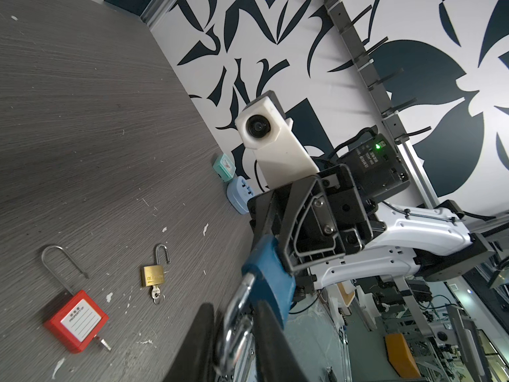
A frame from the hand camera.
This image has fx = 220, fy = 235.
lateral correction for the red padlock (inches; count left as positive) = 6.4
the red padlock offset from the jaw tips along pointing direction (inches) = 3.8
